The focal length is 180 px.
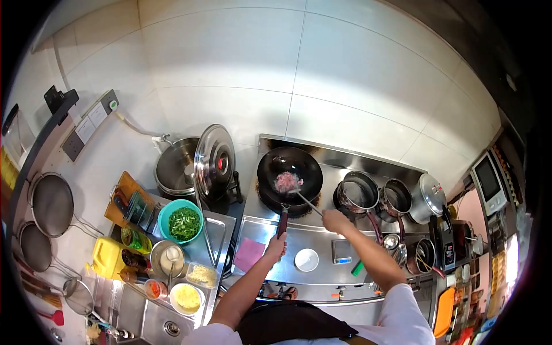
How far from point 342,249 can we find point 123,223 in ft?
3.436

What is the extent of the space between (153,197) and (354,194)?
114.6 cm

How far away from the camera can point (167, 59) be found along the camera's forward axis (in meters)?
0.752

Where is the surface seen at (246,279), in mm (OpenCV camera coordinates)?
(-66, 313, 457)

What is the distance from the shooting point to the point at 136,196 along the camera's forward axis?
2.023 ft

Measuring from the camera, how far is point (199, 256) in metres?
0.722

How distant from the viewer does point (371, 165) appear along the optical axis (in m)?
1.128

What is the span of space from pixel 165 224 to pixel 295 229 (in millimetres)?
653

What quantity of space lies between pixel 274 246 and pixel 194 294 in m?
0.458

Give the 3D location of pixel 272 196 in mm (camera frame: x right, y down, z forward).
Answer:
(20, 114, 882)

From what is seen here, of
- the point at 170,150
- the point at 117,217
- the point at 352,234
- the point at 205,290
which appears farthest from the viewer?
the point at 170,150

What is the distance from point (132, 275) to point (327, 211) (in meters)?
0.839

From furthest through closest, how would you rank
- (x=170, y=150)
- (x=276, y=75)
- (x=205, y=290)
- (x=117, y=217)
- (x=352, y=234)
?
(x=170, y=150)
(x=276, y=75)
(x=205, y=290)
(x=117, y=217)
(x=352, y=234)

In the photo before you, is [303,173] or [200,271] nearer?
[200,271]

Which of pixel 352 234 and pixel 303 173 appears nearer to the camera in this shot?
pixel 352 234

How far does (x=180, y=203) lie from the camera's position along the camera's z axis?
781mm

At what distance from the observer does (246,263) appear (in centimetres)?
75.2

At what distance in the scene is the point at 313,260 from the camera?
2.488 feet

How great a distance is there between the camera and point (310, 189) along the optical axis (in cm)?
84.8

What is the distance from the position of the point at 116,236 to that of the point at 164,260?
0.508 metres

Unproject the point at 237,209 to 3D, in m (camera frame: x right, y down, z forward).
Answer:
(-0.296, 0.337, 1.626)

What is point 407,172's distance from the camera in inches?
42.30
